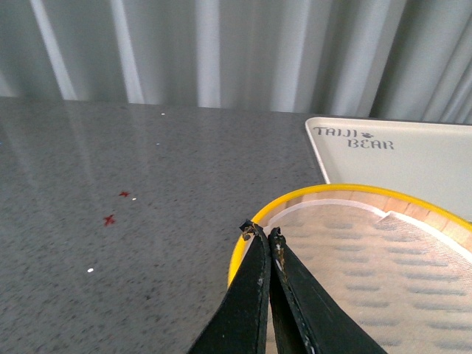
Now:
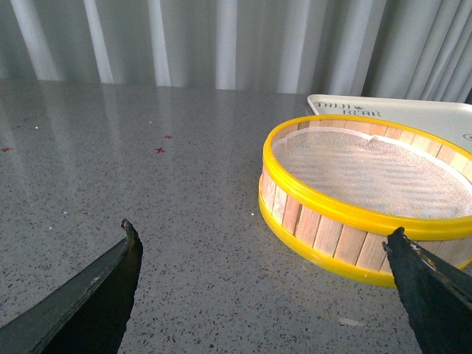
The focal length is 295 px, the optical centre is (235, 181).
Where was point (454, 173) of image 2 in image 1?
out of view
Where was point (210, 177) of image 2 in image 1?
[166, 274]
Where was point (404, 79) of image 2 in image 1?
[422, 96]
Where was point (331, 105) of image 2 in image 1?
[334, 131]
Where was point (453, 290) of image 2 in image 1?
on the gripper
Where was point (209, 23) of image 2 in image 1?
[187, 30]
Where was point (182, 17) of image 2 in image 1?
[153, 22]
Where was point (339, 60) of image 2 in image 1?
[344, 74]
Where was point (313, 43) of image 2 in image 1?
[312, 53]
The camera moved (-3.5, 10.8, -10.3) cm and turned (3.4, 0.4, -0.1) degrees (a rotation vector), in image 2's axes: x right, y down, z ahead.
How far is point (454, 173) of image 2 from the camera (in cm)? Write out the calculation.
Match in image 1: out of view, so can't triangulate
Depth by eye ≈ 32.5 cm
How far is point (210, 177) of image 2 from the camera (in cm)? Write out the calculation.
Match in image 1: (166, 274)
Lens distortion: small
With the camera's turn undone = (166, 274) rotated by (-3.4, -0.4, 0.1) degrees = (162, 294)
Parallax in y = 294 − 177 = 117 px
Pixels from centre = 294 − 181 = 113 px
Depth = (focal length × move down − pixels from centre × move ahead) ÷ parallax = (295 × 10.8 − 113 × (-10.3)) ÷ 117 = (3186 − (-1163.9)) ÷ 117 = 4349.9 ÷ 117 = 37.2 cm
